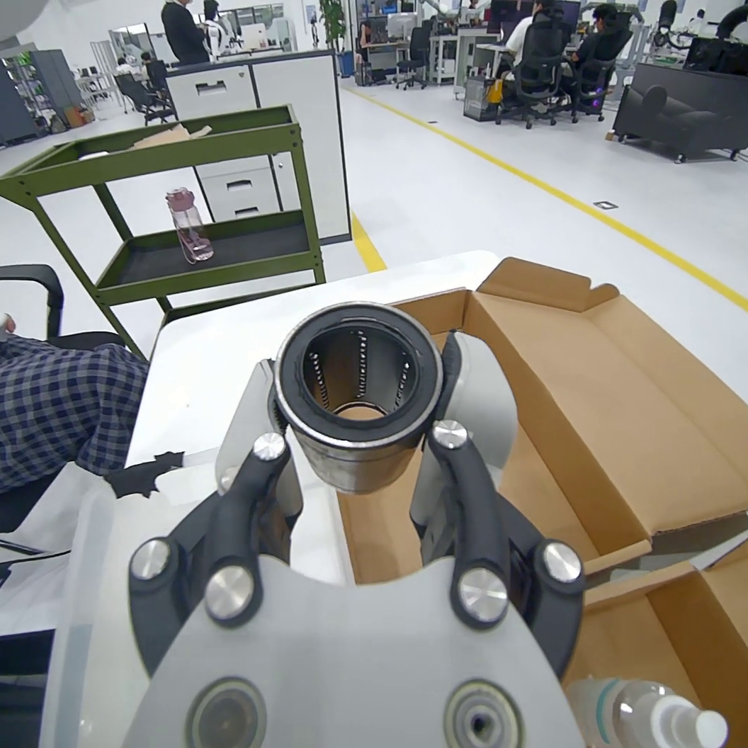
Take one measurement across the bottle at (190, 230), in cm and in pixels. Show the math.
Physical size ≈ 21.5 cm
Opposite edges: (176, 189), (201, 260)
Size in the image = √((201 - 176)² + (260 - 189)²) = 75 px
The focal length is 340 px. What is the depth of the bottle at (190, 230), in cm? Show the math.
Depth = focal length × physical size / size in the image = 340 × 21.5 / 75 = 97.5 cm
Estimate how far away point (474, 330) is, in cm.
44.1
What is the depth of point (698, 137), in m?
2.480
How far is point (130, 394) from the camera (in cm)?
50.6
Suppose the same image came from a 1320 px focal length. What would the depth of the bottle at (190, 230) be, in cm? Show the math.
Depth = focal length × physical size / size in the image = 1320 × 21.5 / 75 = 378.4 cm
